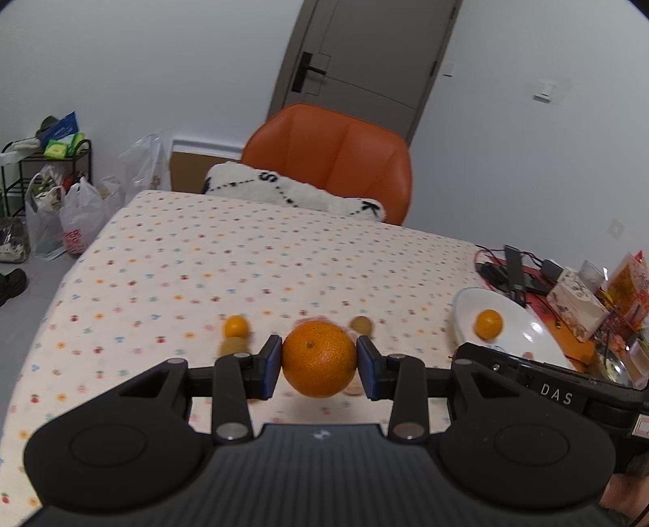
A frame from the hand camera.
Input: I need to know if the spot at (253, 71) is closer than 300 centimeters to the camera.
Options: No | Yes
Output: Yes
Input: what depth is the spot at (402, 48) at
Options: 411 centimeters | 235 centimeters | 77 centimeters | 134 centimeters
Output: 134 centimeters
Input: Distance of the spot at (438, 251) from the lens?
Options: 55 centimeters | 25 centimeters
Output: 55 centimeters
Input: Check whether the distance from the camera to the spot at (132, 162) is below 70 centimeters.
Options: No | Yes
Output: No
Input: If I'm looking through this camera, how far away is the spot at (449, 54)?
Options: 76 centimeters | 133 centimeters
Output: 133 centimeters
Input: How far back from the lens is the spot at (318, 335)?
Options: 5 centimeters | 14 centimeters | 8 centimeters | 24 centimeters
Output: 14 centimeters
